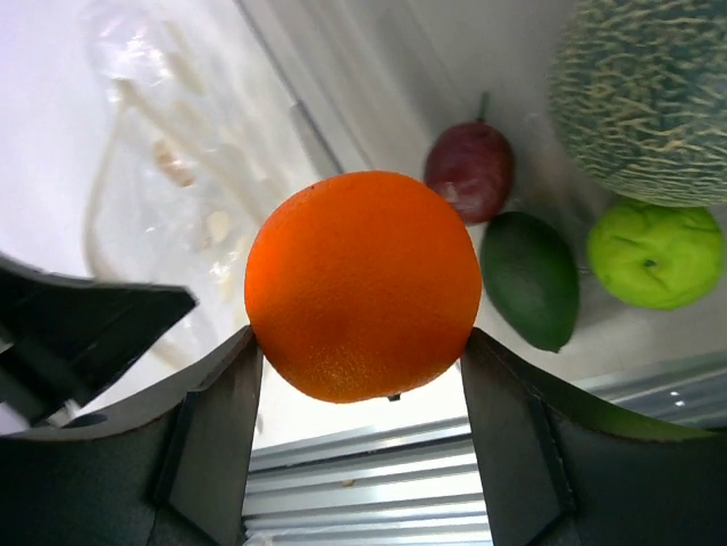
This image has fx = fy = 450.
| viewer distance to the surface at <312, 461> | 48 cm |
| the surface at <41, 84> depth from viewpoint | 50 cm |
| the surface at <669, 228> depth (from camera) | 22 cm |
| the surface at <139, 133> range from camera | 45 cm |
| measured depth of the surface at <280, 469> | 51 cm |
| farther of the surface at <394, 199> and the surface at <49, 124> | The surface at <49, 124> |
